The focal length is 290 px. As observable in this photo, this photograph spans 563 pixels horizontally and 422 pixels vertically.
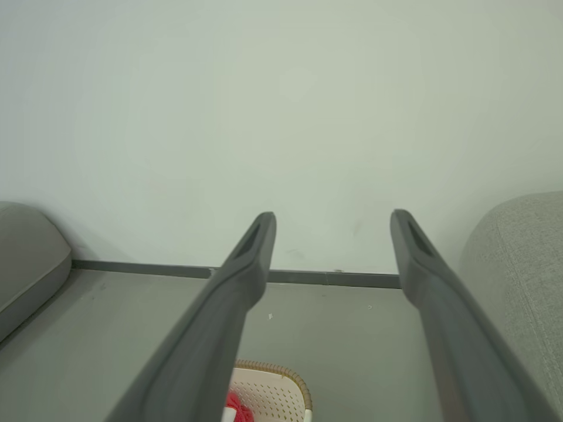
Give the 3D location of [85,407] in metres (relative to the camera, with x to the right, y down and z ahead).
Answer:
(-0.429, 0.432, 0.667)

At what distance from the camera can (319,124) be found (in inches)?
20.58

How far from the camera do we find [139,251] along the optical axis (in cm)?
97.9

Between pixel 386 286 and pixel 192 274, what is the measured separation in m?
0.59

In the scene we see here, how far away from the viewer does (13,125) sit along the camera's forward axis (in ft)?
2.72

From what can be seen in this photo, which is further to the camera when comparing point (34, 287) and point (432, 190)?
point (34, 287)

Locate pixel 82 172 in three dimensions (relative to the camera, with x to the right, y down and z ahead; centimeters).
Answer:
(-53.8, -10.6, 84.5)

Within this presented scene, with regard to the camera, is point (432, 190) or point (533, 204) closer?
point (533, 204)

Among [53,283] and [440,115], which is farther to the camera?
[53,283]

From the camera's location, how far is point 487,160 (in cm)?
44.7

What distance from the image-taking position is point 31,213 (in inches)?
38.89

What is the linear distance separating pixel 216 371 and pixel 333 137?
505 mm

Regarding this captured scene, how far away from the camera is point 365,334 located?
2.032 feet

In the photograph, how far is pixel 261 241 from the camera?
9.8 cm

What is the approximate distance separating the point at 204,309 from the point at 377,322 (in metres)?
0.65

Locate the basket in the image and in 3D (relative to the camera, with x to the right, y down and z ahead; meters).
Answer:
(276, 389), at (-0.007, 0.297, 0.483)

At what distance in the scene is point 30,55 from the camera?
67.5 cm

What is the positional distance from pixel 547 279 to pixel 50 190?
1.20 m
